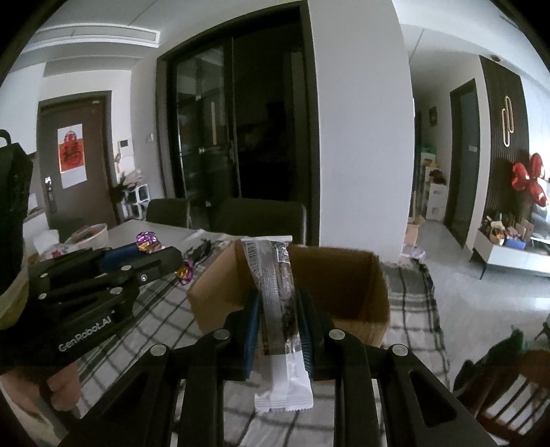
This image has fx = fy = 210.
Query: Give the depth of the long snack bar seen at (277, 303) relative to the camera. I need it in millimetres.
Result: Around 117 mm.
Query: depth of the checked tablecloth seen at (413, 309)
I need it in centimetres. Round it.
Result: It's 36 cm away.
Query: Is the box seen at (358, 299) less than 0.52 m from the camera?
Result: yes
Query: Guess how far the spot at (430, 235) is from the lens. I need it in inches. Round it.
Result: Roughly 89 in from the viewpoint.
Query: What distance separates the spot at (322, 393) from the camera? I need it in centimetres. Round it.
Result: Approximately 24 cm.
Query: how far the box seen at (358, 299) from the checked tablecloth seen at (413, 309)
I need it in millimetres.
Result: ~156 mm
